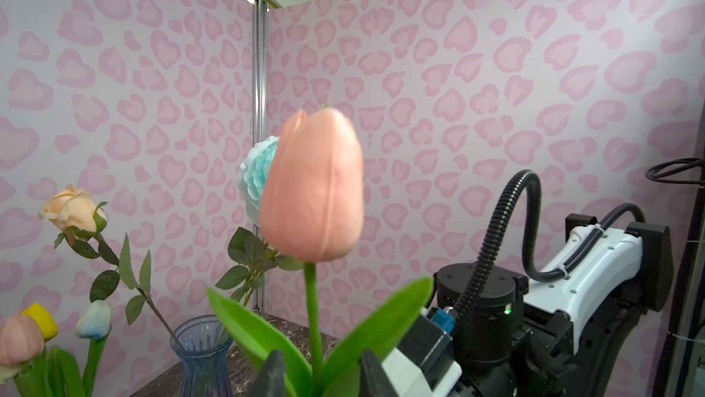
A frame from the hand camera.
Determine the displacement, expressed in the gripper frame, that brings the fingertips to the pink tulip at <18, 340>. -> 0.286 m left; 0.135 m down; 0.117 m forward
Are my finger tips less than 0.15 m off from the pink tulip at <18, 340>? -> No
